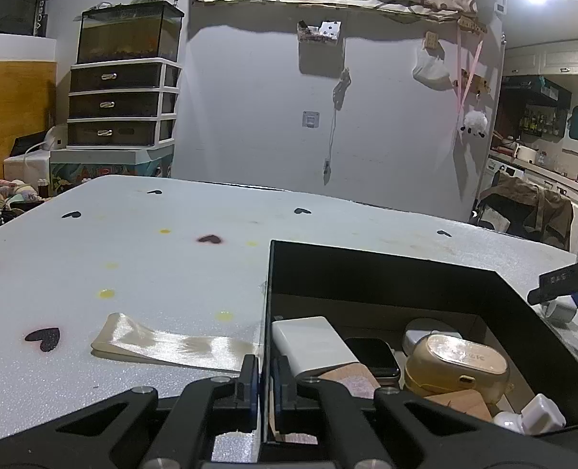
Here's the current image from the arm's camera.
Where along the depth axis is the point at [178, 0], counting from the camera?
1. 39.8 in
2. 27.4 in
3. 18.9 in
1
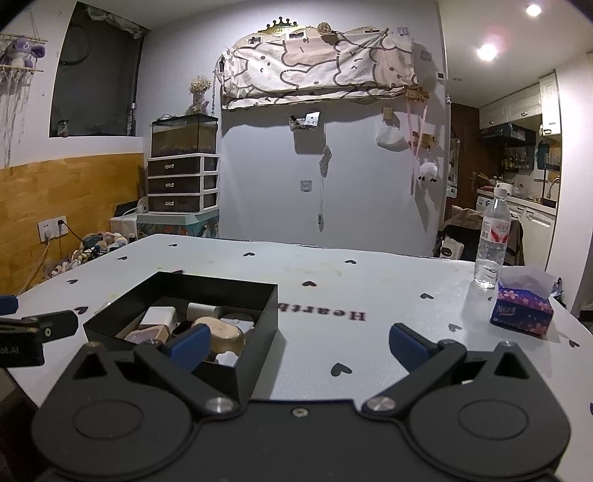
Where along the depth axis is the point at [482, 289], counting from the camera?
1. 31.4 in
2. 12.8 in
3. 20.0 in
3
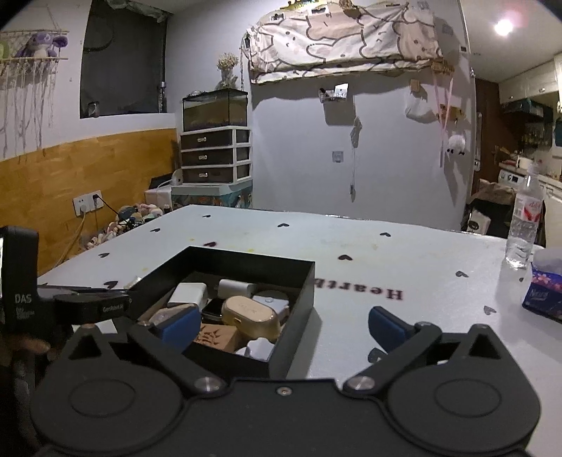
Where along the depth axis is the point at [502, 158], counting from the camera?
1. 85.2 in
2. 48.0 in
1
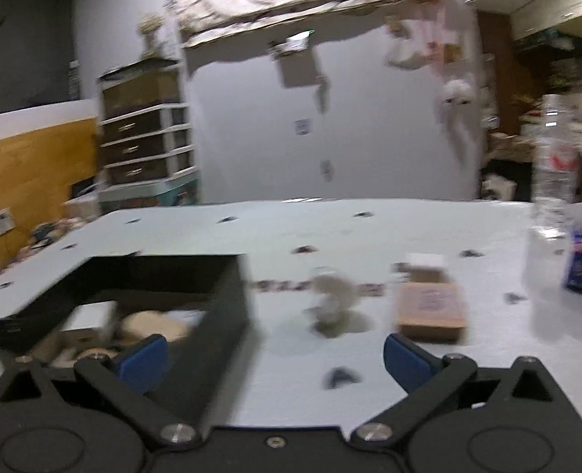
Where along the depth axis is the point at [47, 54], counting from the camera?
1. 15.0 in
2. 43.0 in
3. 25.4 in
2
